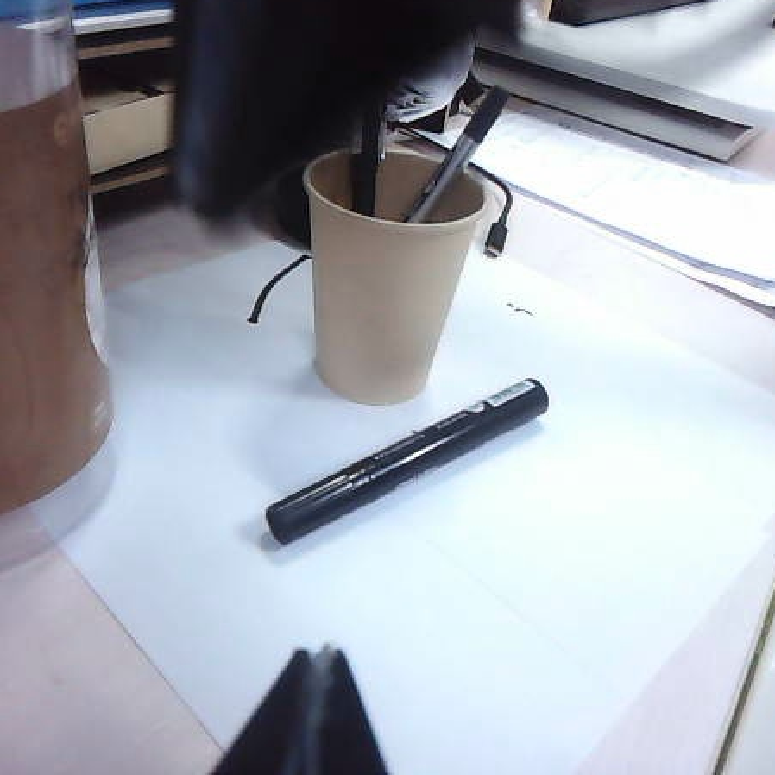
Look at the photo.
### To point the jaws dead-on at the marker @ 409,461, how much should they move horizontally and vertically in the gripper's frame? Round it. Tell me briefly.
Go 1 centimeter to the right and 10 centimeters down.

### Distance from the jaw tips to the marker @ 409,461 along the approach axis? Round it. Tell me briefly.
About 18 centimeters, forward only.

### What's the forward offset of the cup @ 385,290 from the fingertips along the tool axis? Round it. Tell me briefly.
Something like 21 centimeters.

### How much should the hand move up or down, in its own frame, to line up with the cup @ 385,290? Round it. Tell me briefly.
It's 4 centimeters down in the gripper's frame.

